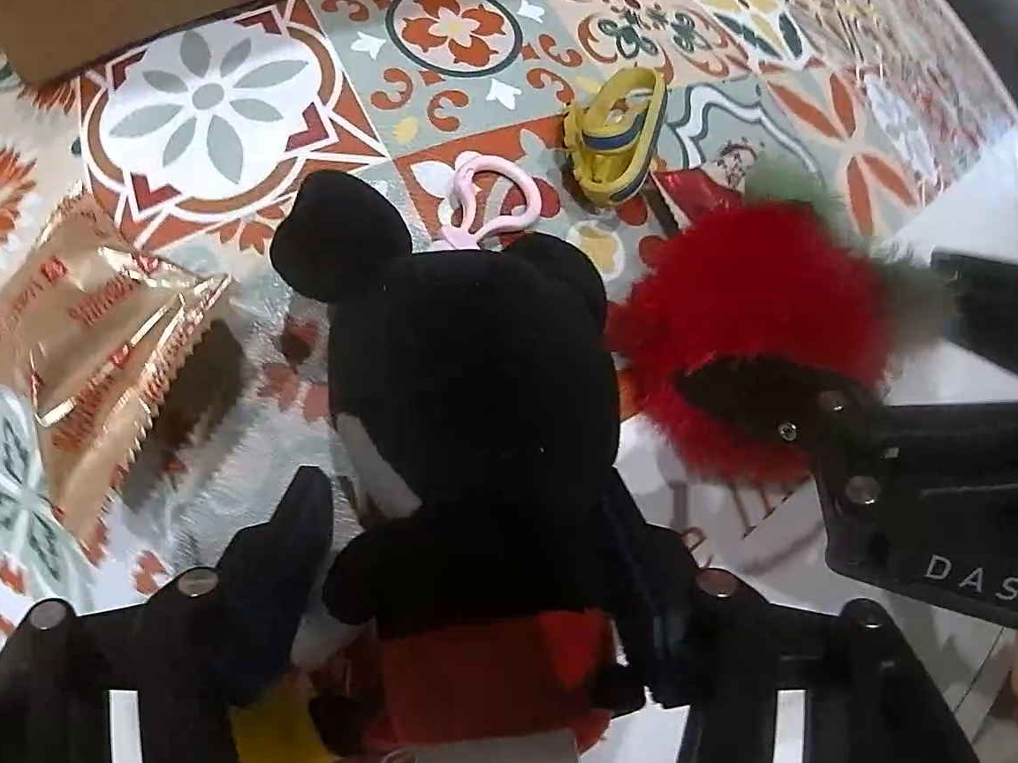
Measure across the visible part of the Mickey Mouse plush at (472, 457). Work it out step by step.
Physical span: about 4.9 cm
Edges: (356, 473), (616, 439)
Span in the image = sqrt((616 - 356)^2 + (473 - 439)^2) = 262 px
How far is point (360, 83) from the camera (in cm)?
16.5
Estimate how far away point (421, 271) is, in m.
0.10
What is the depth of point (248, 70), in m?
0.16
